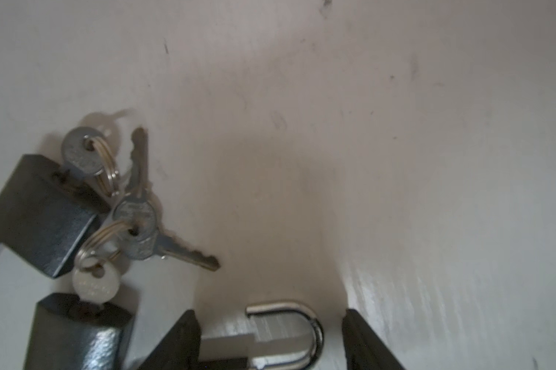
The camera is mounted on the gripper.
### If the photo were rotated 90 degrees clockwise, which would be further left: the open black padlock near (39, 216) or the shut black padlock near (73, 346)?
the shut black padlock

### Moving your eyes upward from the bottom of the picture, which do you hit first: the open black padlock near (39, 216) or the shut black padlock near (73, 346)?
the shut black padlock

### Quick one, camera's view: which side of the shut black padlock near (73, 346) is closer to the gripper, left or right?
right

